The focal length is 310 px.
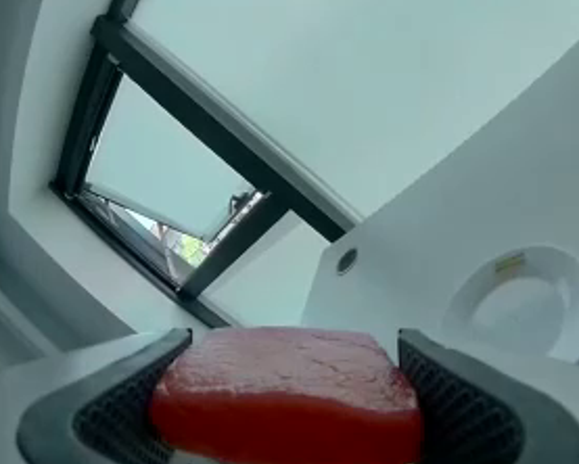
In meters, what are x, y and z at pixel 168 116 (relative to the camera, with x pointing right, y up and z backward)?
(-0.433, 0.401, -1.019)

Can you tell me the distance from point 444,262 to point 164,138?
105.0cm

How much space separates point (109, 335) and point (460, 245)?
1.643 meters

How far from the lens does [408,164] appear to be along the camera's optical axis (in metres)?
0.881

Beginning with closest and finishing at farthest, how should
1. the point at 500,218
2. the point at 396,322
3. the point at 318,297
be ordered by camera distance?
the point at 500,218, the point at 396,322, the point at 318,297

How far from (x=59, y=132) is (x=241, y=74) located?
2.779ft

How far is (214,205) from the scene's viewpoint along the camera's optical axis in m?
1.232

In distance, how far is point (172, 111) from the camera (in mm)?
919

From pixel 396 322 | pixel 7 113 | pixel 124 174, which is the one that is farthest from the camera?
pixel 124 174

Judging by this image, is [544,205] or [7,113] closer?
[544,205]

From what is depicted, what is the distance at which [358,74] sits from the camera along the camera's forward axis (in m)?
0.765

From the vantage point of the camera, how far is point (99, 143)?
3.782 ft

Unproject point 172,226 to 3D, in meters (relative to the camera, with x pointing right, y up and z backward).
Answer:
(-0.546, 0.015, -1.432)

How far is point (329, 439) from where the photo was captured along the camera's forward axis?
0.077m

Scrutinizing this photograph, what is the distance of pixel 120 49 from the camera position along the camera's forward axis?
0.826m

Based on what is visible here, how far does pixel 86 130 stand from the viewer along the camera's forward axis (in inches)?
42.79

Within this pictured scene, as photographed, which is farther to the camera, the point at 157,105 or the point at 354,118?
the point at 157,105

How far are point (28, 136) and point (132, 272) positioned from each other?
0.753m

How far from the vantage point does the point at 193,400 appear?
0.080m

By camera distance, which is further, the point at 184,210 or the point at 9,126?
the point at 184,210

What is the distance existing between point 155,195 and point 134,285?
442mm

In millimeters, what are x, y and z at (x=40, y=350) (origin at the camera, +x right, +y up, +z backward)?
(-1327, -690, -1442)

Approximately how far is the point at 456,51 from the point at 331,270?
0.626 metres
